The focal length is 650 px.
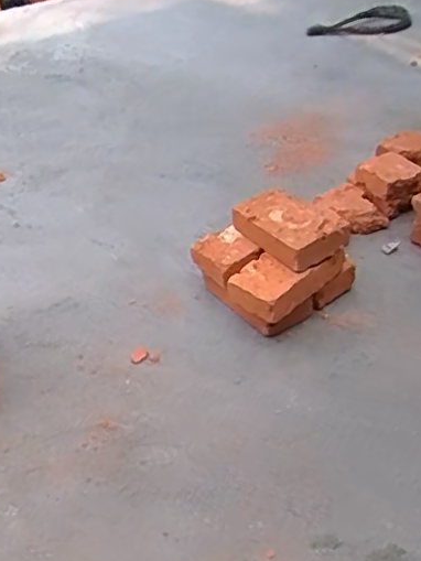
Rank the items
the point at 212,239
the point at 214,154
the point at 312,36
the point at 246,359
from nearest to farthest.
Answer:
1. the point at 246,359
2. the point at 212,239
3. the point at 214,154
4. the point at 312,36

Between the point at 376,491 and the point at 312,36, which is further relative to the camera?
the point at 312,36

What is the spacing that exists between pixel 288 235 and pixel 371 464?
390 millimetres

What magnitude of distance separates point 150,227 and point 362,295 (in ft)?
1.567

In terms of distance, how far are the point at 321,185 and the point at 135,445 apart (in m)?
0.831

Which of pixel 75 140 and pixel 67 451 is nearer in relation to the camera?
pixel 67 451

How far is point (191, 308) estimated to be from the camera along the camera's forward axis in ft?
3.899

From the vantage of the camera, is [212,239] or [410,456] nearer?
[410,456]

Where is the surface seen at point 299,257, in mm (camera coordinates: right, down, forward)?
(144, -37, 1043)

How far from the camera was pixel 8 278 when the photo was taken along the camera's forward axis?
127.9 cm

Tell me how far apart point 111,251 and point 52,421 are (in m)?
0.434

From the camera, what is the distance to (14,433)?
0.977m

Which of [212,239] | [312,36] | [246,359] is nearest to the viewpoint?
[246,359]

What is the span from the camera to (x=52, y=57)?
2.275 meters

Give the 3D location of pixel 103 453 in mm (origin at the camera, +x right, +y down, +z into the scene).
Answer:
(-156, 251, 941)

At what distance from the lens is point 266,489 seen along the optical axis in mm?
863

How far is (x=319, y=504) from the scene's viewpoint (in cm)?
83.9

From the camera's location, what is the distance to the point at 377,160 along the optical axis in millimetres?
1350

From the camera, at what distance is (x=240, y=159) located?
1616 millimetres

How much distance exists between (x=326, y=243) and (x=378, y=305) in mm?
170

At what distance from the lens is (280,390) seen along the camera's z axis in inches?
39.37

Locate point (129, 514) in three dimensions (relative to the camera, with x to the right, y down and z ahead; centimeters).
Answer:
(-10.7, 30.9, 85.6)

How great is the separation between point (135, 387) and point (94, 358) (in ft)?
0.337
